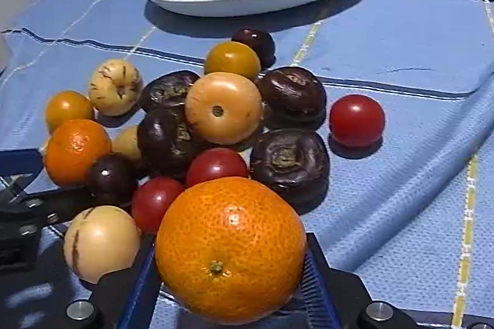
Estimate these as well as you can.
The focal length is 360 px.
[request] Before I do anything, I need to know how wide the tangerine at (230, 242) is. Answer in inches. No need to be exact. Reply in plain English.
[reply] The breadth of the tangerine at (230, 242) is about 2 in.
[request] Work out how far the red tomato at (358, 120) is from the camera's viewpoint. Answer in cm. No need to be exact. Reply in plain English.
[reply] Measured from the camera, the red tomato at (358, 120) is 18 cm away.
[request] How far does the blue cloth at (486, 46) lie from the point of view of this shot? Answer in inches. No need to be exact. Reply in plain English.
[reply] Measured from the camera, the blue cloth at (486, 46) is 9 in away.
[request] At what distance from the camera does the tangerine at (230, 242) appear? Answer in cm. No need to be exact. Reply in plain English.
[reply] The tangerine at (230, 242) has a depth from the camera of 10 cm.
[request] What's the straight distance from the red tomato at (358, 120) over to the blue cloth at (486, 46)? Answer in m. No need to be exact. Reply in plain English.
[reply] distance from the red tomato at (358, 120) to the blue cloth at (486, 46) is roughly 0.16 m
